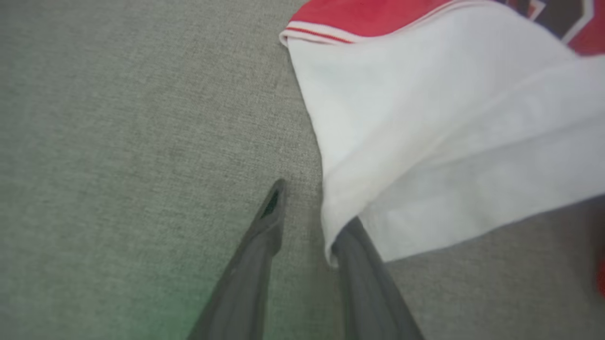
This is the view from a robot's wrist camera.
Q1. Which is nearer to us in this shot, pixel (159,301) or pixel (352,20)?
A1. Pixel (159,301).

Q2. Between pixel (263,73) and pixel (85,228), which is nearer the lens?
A2. Pixel (85,228).

Q3. Do you think pixel (344,100) or pixel (233,199) is closer to the camera?
A3. Pixel (233,199).

Q4. How far into the scene is pixel (98,219), counting from the camera?
A4. Approx. 8.5 centimeters.

